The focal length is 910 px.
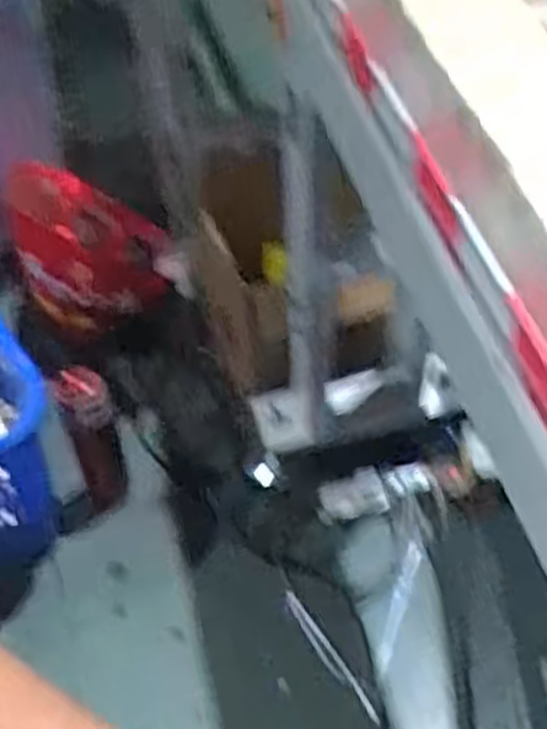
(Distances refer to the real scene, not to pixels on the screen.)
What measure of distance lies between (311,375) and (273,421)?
93mm

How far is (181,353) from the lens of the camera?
1.672m

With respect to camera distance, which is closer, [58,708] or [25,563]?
[58,708]

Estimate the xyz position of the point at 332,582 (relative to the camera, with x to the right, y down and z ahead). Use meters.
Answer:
(0.094, 0.346, 1.443)

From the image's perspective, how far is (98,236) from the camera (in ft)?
4.975

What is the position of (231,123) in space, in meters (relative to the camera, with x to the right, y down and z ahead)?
(-0.061, -0.354, 1.336)

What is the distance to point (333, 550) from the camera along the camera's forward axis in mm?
1454

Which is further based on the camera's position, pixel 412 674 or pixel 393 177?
pixel 412 674

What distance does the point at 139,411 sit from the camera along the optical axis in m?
1.565

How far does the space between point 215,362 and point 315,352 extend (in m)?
0.327

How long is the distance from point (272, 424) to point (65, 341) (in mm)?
459

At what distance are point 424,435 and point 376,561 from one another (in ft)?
0.697

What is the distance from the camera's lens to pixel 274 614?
56.14 inches

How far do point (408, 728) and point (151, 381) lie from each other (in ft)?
2.498

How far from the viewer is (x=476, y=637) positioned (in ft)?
4.465

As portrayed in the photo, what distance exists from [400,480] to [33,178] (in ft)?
2.475

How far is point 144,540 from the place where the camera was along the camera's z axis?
56.96 inches

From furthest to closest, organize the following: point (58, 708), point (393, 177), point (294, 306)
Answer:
point (294, 306) > point (393, 177) > point (58, 708)

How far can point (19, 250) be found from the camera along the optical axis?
1531 mm

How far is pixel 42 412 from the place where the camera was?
1341mm

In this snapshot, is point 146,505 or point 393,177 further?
point 146,505

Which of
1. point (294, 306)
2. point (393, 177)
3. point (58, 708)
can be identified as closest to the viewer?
point (58, 708)

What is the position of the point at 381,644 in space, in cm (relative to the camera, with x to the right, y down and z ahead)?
(16.6, 42.8, 138.5)
